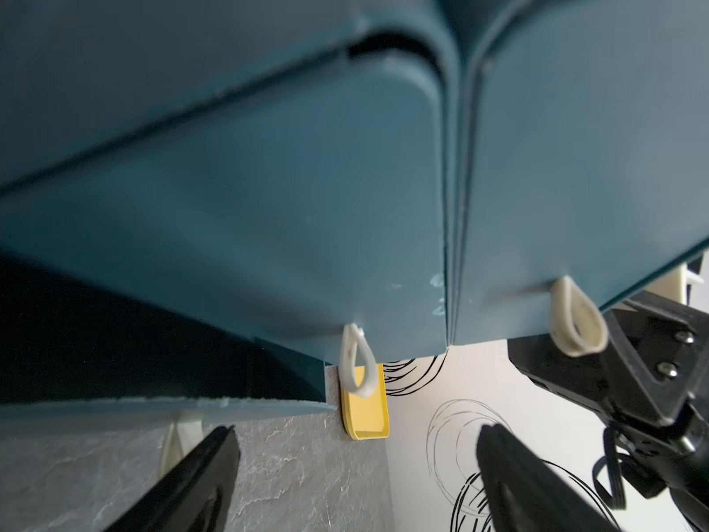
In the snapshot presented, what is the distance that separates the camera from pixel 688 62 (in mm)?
38

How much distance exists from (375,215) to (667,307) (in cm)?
20.8

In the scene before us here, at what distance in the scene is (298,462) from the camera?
27.4 cm

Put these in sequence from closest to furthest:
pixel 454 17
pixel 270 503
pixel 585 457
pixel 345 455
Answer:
pixel 454 17 → pixel 270 503 → pixel 345 455 → pixel 585 457

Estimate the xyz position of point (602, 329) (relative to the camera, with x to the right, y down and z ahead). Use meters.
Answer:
(0.073, 0.018, 0.087)

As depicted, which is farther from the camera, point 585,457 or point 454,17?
point 585,457

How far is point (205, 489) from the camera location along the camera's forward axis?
7.4 centimetres

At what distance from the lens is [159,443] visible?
0.148 meters

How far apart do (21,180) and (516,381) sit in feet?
2.541

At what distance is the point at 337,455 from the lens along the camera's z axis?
1.198 ft

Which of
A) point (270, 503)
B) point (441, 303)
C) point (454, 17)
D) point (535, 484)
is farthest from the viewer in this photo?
point (270, 503)

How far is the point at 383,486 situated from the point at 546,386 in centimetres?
43.4

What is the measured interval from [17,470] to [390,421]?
68.1 cm

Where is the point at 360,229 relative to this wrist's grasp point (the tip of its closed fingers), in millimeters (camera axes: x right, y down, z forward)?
(0, -58, -39)

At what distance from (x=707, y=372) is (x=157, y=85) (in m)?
0.263

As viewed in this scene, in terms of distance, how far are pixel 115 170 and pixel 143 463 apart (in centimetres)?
15.3

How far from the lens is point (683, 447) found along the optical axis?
0.523ft

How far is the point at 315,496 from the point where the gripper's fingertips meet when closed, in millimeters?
260

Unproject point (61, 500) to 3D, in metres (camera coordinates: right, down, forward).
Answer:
(-0.107, 0.081, 0.109)

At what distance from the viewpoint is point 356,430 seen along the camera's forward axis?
43.7 centimetres

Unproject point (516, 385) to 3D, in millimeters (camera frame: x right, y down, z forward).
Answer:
(356, 247, 650)

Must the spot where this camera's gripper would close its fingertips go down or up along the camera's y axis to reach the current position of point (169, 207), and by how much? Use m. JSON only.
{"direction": "up", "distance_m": 0.060}

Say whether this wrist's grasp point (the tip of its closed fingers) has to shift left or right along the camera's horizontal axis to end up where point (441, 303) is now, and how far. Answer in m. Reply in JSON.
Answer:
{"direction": "right", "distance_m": 0.029}

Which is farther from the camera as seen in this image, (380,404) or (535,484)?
(380,404)

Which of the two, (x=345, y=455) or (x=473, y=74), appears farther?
(x=345, y=455)

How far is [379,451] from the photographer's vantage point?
0.555 meters

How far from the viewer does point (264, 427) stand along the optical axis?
236 mm
